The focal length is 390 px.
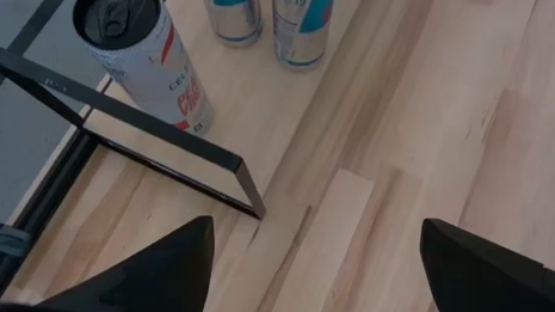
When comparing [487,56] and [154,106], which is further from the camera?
[487,56]

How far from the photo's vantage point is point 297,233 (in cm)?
39.1

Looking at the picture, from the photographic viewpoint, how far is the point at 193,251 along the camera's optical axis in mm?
83

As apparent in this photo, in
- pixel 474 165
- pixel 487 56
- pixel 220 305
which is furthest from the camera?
pixel 487 56

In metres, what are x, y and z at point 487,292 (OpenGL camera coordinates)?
(0.043, -0.028, -0.077)

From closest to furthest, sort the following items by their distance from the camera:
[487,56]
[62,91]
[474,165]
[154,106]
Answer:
[62,91] → [154,106] → [474,165] → [487,56]

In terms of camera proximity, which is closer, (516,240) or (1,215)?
(516,240)

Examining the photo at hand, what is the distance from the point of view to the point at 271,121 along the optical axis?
0.385 meters

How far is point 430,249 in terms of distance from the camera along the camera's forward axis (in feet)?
0.332

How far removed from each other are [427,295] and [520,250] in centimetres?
10.7

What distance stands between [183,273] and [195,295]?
12 mm

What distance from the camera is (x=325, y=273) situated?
37.7 cm

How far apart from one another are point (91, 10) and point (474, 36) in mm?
412

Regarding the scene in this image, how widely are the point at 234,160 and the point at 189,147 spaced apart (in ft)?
0.095

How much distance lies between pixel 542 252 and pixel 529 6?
299 mm

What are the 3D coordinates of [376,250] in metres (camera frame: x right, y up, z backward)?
(0.100, -0.095, -0.381)

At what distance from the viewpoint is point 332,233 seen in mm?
389

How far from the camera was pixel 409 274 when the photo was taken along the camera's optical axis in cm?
37.2

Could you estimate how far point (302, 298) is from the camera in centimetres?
37.0

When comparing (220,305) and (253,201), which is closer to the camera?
(253,201)

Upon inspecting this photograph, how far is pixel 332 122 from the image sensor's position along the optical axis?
0.429 metres

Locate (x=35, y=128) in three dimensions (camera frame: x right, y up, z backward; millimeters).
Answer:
(-861, 96, -1404)

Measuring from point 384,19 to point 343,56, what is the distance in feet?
0.242
